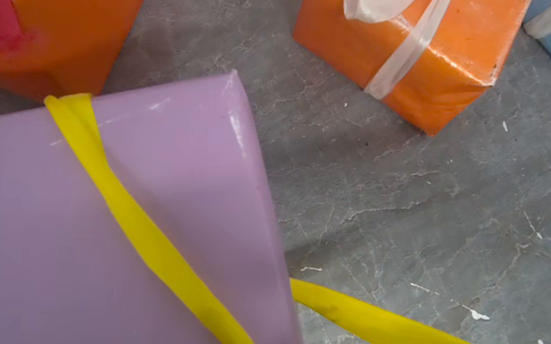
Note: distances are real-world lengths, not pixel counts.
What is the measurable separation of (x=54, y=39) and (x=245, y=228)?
14.6cm

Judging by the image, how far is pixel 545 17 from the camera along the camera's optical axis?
297mm

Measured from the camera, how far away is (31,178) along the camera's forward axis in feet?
0.379

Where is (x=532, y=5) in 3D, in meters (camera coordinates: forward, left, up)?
(0.301, -0.223, 0.135)

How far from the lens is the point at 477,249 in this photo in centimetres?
27.4

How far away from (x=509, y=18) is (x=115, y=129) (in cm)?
24.0

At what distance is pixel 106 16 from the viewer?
0.228m

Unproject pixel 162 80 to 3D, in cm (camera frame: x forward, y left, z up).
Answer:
(26.7, 8.3, 6.3)

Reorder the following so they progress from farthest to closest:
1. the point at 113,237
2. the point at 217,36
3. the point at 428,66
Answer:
the point at 217,36
the point at 428,66
the point at 113,237

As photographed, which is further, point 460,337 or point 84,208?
point 460,337

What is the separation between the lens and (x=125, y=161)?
4.77 inches

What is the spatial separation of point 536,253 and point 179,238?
296mm

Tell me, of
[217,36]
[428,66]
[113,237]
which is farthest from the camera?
[217,36]

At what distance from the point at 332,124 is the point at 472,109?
0.415ft

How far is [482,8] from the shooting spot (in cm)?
22.2

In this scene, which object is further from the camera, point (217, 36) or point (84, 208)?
point (217, 36)

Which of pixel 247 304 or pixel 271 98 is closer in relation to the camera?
pixel 247 304

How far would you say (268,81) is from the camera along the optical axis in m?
0.278

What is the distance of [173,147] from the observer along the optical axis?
0.409 feet

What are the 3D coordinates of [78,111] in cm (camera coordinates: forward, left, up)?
(12.4, 6.7, 1.9)

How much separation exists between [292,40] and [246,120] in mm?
177

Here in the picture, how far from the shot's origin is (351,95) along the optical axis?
0.286 meters

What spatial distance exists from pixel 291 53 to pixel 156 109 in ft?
0.593
